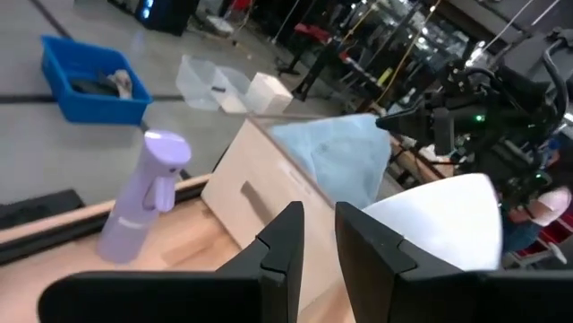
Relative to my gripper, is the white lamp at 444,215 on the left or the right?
The answer is right.
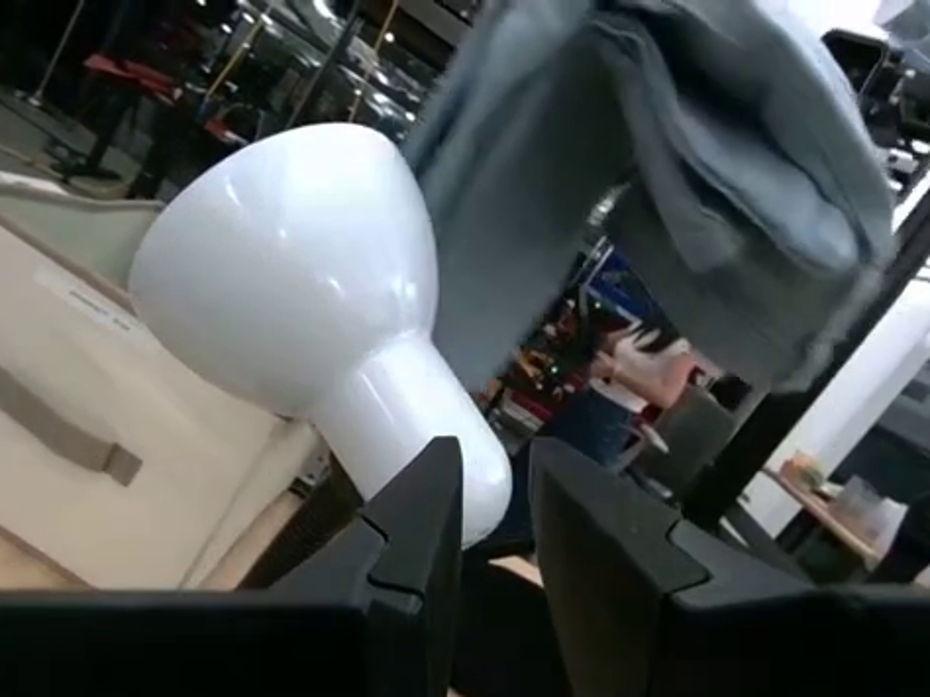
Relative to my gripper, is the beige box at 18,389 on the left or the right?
The answer is left.
